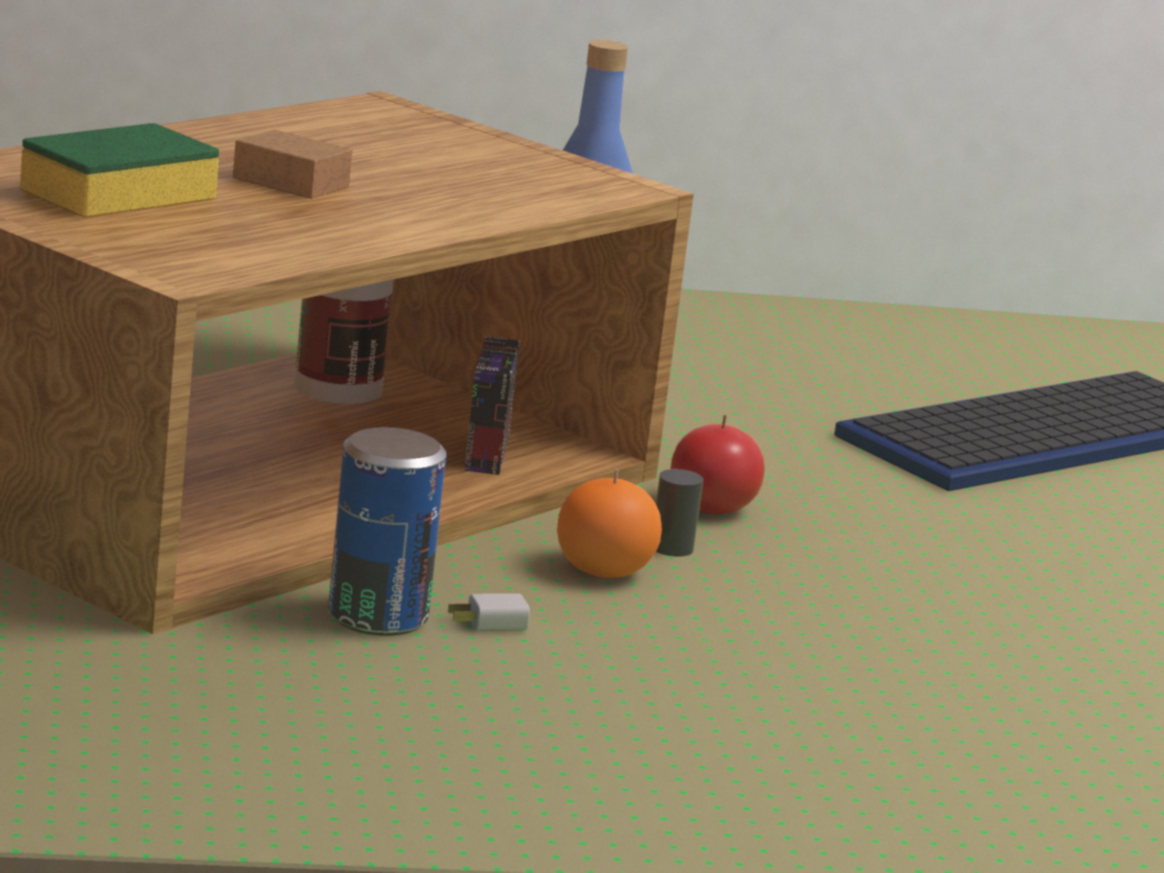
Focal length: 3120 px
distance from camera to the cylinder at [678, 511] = 2.19m
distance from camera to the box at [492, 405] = 2.25m
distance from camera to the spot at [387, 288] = 2.36m
